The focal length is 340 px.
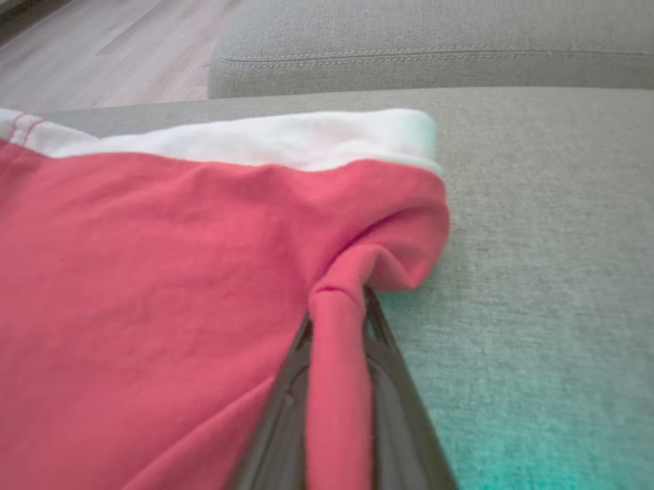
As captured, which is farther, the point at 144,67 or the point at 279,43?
the point at 144,67

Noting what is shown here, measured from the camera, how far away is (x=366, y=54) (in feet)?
1.103

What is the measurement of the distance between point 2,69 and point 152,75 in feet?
2.876

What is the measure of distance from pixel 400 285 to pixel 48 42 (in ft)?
7.241

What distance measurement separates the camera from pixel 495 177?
0.137 meters

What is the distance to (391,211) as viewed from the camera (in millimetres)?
103

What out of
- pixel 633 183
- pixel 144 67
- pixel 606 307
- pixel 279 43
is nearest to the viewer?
pixel 606 307

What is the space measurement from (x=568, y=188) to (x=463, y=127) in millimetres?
59

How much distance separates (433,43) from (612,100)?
188mm

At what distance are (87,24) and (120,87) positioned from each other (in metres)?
0.873

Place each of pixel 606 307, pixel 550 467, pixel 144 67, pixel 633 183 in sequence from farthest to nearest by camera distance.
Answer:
pixel 144 67 → pixel 633 183 → pixel 606 307 → pixel 550 467

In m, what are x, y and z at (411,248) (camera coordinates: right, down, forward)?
(0.026, 0.001, 0.105)

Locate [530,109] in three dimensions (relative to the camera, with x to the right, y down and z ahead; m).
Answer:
(0.106, -0.071, 0.176)

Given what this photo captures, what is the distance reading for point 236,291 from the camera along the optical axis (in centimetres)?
10.7

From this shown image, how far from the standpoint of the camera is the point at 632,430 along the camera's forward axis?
0.074 meters

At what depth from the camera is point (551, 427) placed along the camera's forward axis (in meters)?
0.077

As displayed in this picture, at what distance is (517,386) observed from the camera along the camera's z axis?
0.275 ft

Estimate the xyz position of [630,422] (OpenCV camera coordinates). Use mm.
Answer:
(76, 44, 75)

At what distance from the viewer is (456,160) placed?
147mm

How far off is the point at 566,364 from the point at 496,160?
9.1 centimetres

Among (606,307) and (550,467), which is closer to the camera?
(550,467)

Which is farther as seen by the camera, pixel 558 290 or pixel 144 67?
pixel 144 67

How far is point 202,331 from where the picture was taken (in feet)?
0.328
